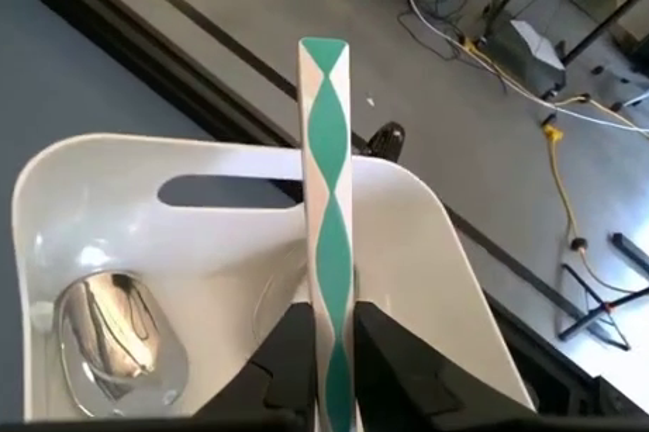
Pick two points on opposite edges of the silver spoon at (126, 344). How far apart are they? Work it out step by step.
Real size ≈ 4.2 cm
Edge pixels: (62, 360), (172, 333)
Size in pixels = sqrt((172 - 62)^2 + (360 - 333)^2) = 113 px
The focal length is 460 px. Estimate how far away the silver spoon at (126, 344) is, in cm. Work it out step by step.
Depth = focal length * real size / size in pixels = 460 * 4.2 / 113 = 17.1 cm
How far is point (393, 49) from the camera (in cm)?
222.2
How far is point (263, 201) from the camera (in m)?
0.251
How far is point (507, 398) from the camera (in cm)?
6.4
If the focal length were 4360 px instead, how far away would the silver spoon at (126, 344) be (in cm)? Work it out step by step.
Depth = focal length * real size / size in pixels = 4360 * 4.2 / 113 = 162.1 cm
